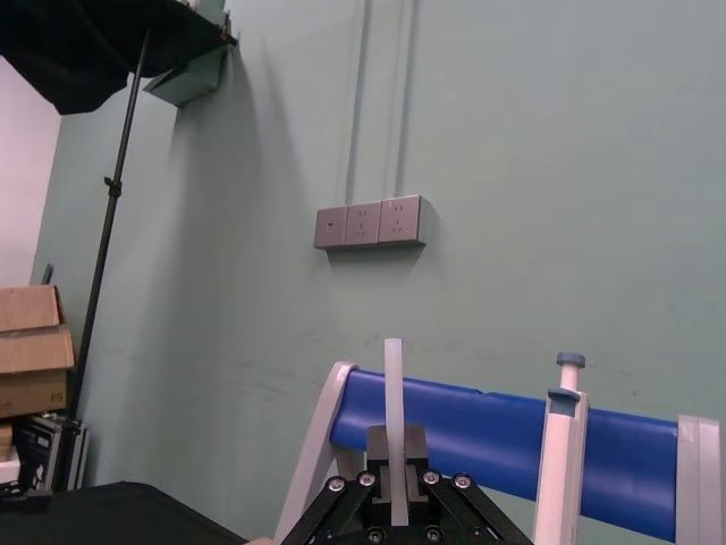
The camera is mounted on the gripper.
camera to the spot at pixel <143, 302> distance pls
149.6 cm
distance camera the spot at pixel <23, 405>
155.1 cm
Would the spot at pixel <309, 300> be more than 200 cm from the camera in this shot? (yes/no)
no
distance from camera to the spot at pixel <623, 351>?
62.6 cm
